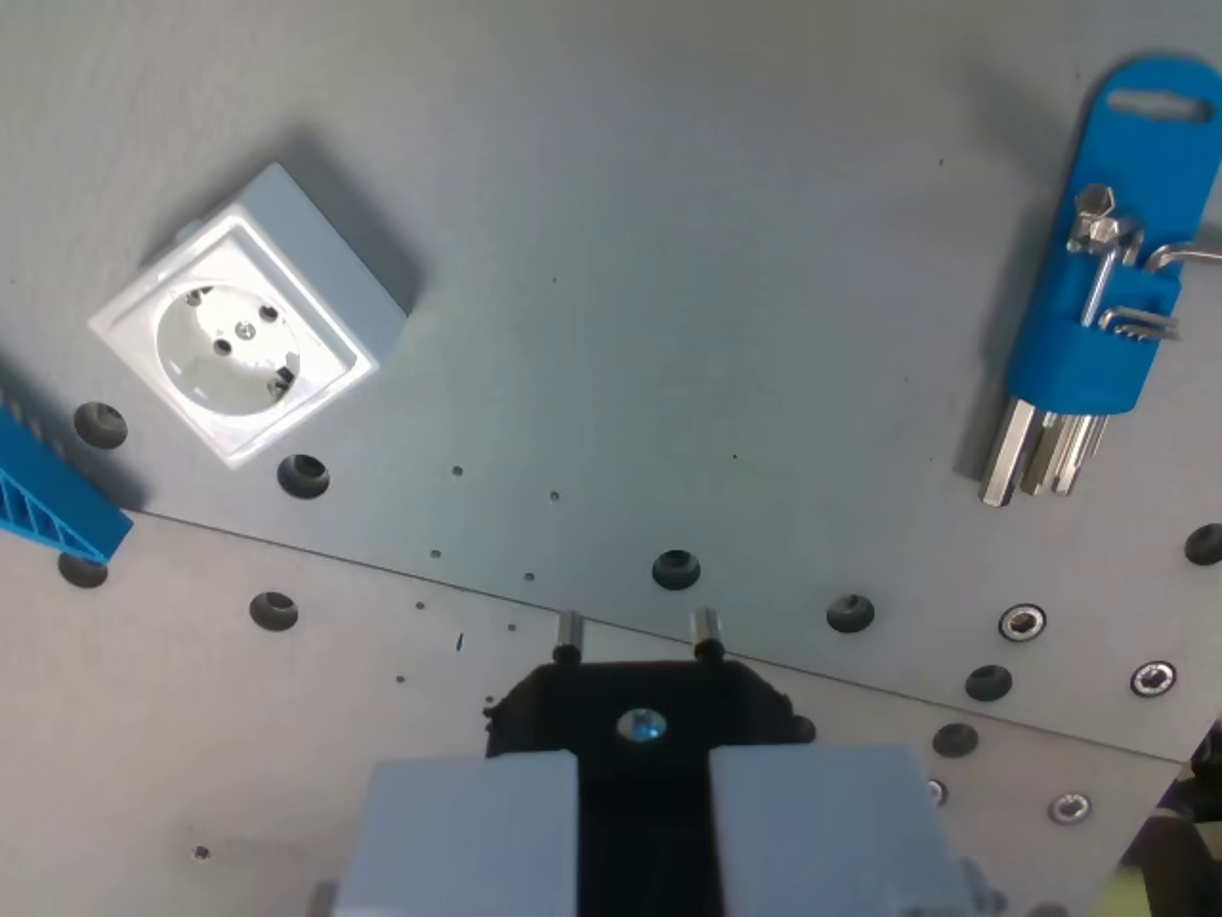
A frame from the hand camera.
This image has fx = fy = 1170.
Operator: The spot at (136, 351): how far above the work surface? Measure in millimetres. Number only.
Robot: 49
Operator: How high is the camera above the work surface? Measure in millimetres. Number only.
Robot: 368
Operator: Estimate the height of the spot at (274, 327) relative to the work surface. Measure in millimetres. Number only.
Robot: 33
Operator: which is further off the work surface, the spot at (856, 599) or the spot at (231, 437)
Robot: spot at (231, 437)
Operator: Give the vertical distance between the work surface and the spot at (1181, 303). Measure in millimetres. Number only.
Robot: 0
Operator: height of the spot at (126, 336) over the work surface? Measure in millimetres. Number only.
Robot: 49
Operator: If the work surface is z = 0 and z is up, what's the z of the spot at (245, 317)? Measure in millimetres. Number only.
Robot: 33
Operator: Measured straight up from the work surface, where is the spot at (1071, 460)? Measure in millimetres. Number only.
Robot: 17
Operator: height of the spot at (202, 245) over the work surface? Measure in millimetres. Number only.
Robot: 45
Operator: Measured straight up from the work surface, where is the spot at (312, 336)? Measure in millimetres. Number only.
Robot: 50
